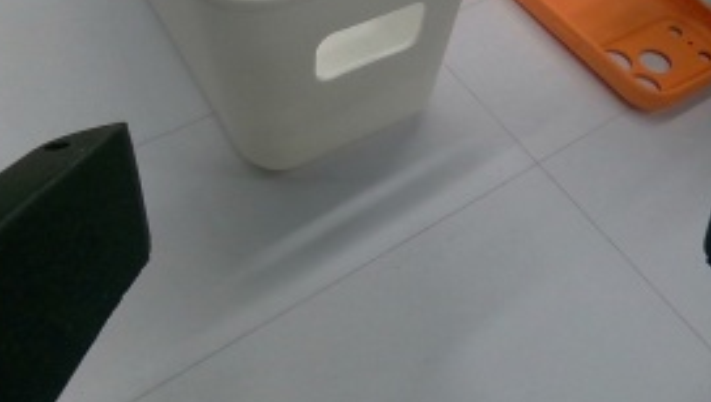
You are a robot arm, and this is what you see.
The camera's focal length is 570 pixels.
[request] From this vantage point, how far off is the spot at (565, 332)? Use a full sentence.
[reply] The spot at (565, 332) sits 7.9 in from the camera.
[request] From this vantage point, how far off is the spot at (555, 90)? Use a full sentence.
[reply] The spot at (555, 90) sits 10.1 in from the camera.
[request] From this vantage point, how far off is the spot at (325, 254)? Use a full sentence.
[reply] The spot at (325, 254) sits 8.4 in from the camera.
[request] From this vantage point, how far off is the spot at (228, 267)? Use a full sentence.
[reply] The spot at (228, 267) sits 8.2 in from the camera.
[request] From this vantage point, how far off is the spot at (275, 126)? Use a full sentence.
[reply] The spot at (275, 126) sits 7.8 in from the camera.
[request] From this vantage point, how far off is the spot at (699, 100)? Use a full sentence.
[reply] The spot at (699, 100) sits 10.1 in from the camera.
